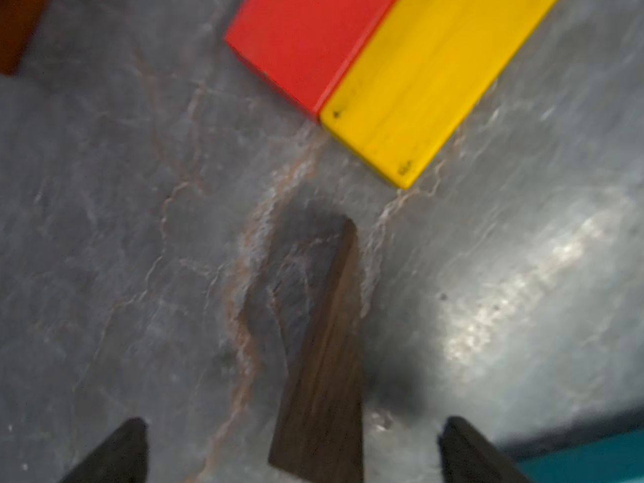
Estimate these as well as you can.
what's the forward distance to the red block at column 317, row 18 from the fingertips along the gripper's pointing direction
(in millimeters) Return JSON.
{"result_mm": 33}

